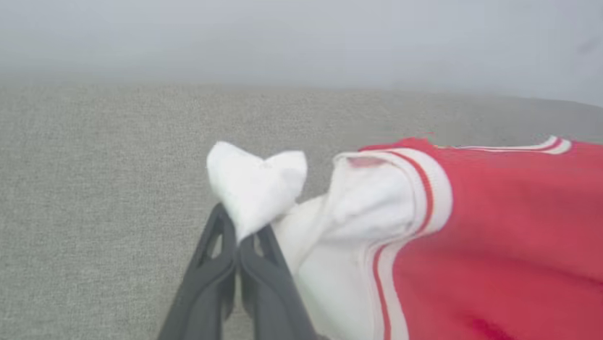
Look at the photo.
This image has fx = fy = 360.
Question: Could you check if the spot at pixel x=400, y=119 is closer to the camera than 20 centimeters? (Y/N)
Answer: N.

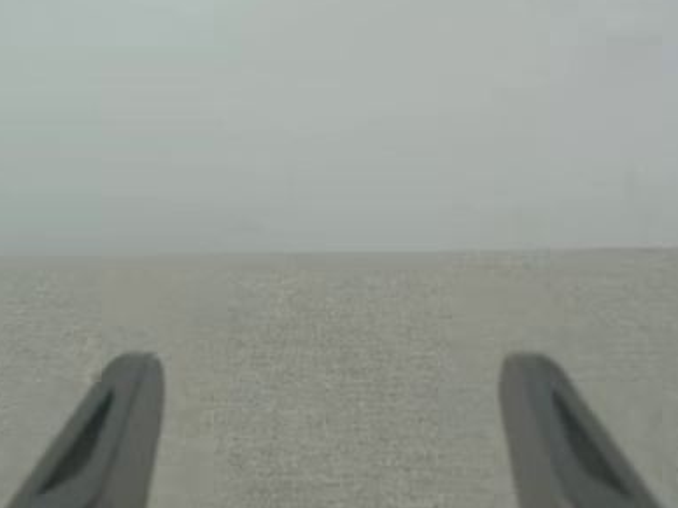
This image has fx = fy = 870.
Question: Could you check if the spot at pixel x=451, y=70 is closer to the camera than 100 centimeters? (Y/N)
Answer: Y.

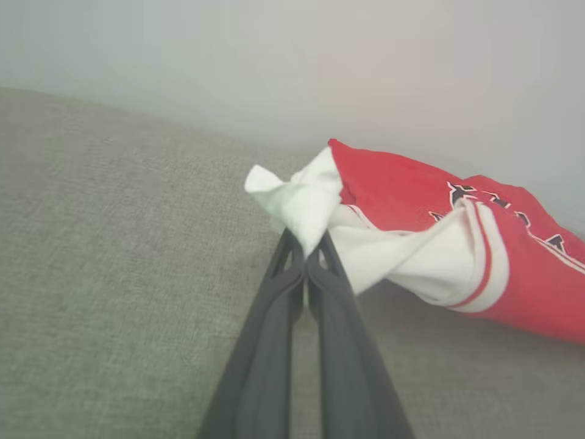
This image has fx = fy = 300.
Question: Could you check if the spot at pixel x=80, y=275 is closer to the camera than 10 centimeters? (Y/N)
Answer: N.

